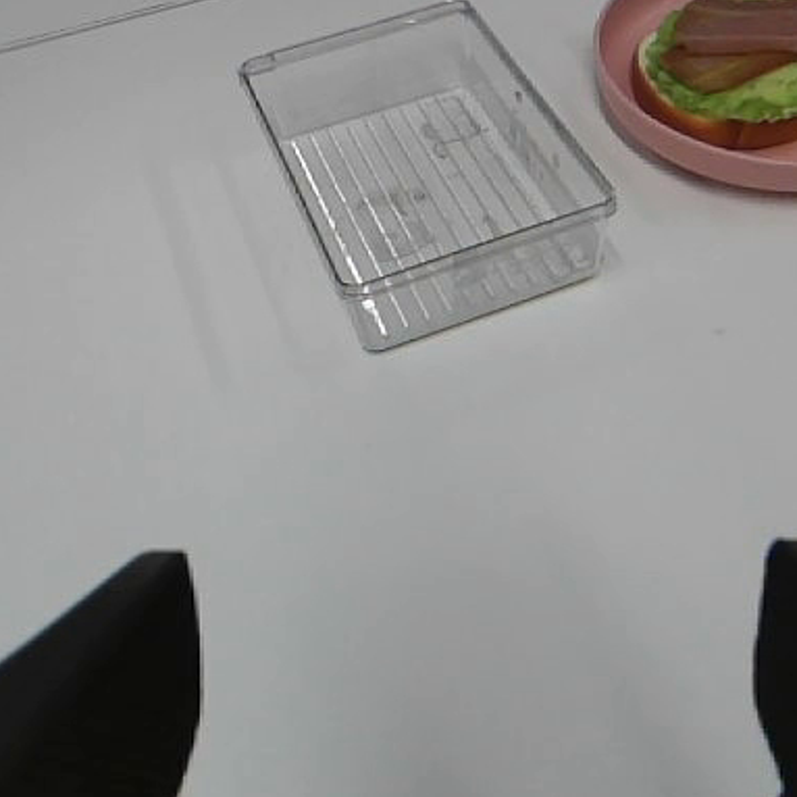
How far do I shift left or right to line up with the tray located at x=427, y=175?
left by 1.8 cm

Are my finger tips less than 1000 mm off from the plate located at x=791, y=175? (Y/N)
Y

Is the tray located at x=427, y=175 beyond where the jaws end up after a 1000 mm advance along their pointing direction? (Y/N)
N

